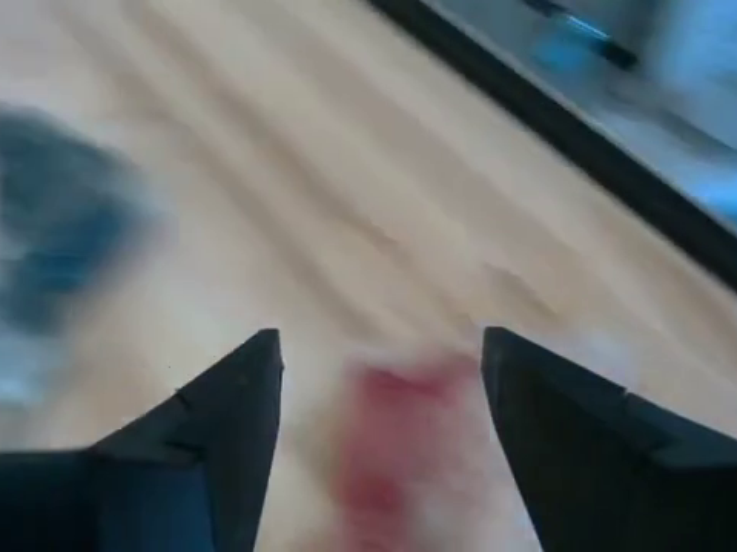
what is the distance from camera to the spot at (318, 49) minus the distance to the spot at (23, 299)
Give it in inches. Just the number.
4.4
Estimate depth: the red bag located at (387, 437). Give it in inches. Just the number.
11.0
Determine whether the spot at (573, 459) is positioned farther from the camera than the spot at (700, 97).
No.
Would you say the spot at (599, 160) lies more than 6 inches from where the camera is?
Yes.
